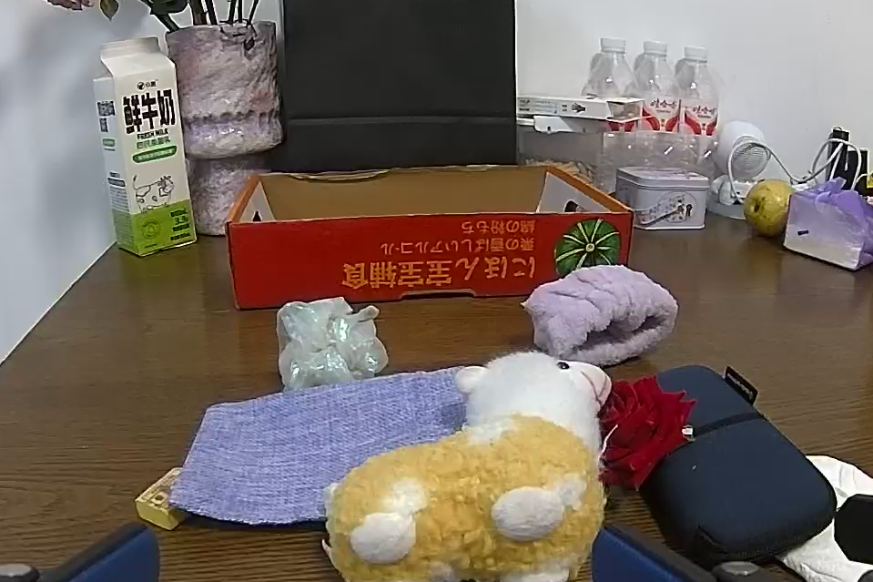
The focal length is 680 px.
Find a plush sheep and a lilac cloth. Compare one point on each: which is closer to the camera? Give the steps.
Plush sheep: pixel (472, 491), depth ≈ 22.5 cm
Lilac cloth: pixel (306, 445), depth ≈ 33.2 cm
Compare the depths: 22.5 < 33.2
Closer to the camera: plush sheep
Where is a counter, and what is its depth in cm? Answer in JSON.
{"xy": [788, 336], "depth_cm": 46.7}
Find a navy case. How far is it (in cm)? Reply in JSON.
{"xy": [726, 474], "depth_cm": 26.6}
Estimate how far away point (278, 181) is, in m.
0.703
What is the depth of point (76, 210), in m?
0.827
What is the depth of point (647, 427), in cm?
28.3
